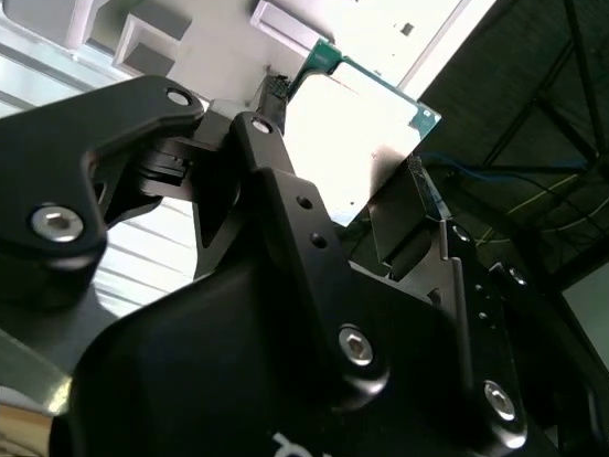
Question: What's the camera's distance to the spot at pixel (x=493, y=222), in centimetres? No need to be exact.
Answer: Roughly 143 centimetres

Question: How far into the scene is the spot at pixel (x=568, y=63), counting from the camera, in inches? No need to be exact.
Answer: Roughly 44 inches

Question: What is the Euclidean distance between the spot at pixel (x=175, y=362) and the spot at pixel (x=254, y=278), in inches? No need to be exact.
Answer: Roughly 1 inch

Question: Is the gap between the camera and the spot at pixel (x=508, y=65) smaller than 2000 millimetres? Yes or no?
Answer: Yes

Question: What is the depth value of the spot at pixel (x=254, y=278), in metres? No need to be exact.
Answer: Roughly 0.08 metres

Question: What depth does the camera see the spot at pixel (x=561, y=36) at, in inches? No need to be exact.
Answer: Roughly 43 inches

